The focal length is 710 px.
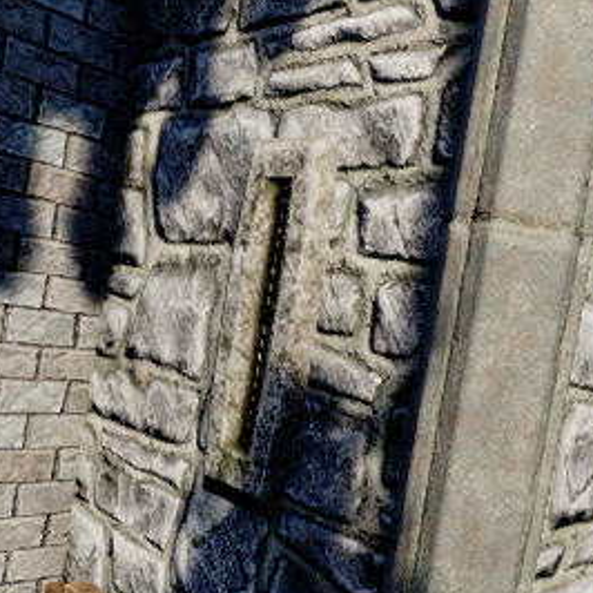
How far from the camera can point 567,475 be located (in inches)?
104

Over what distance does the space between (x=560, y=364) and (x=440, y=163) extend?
834mm

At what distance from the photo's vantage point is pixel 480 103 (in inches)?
82.4

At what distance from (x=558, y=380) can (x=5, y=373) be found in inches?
112

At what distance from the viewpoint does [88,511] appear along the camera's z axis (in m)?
3.96

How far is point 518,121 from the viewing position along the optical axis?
6.56 feet

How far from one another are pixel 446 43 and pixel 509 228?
2.83ft

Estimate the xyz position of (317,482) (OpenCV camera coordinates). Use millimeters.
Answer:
(91, 724, 2702)

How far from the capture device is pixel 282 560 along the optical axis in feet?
9.16

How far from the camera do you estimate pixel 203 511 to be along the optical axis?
3.20 metres

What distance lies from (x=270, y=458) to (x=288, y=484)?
13 centimetres

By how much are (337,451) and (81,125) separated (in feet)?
7.61

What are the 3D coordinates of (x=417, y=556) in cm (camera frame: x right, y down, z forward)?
(37, 78, 204)

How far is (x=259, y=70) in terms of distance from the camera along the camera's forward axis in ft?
10.8

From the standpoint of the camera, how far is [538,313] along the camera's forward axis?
6.51 ft

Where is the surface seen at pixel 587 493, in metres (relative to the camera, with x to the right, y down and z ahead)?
(1.21, 0.82, 2.79)

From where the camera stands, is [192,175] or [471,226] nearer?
[471,226]

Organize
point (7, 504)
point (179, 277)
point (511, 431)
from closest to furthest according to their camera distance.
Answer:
point (511, 431), point (179, 277), point (7, 504)

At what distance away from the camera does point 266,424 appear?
2.89 meters

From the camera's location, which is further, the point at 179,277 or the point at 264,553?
the point at 179,277

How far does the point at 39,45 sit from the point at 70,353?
1.55 m

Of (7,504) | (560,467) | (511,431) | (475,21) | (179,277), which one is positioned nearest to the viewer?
(511,431)

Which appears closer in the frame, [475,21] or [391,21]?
[475,21]
